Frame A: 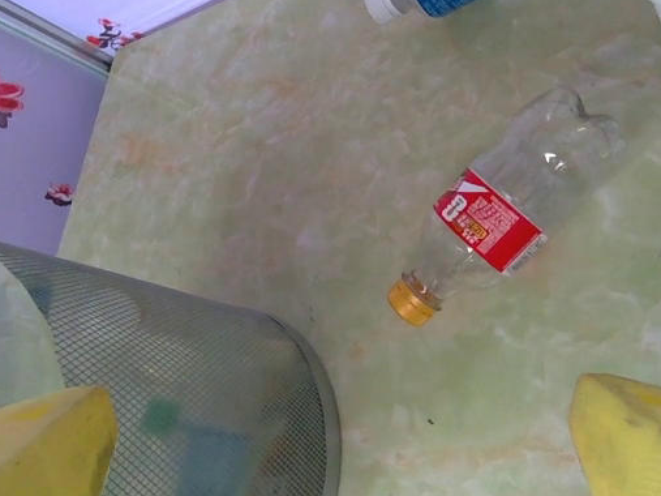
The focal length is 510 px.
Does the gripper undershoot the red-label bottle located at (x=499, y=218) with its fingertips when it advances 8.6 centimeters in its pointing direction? yep
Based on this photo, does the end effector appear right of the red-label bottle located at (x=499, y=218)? nope
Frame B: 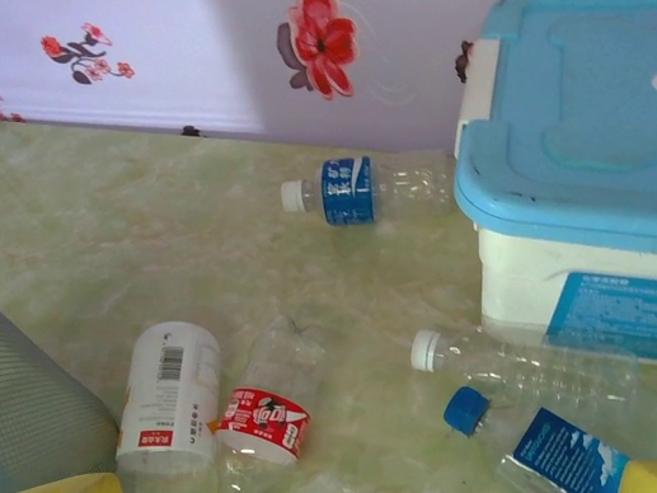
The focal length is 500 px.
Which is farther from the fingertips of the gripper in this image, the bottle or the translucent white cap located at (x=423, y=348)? the bottle
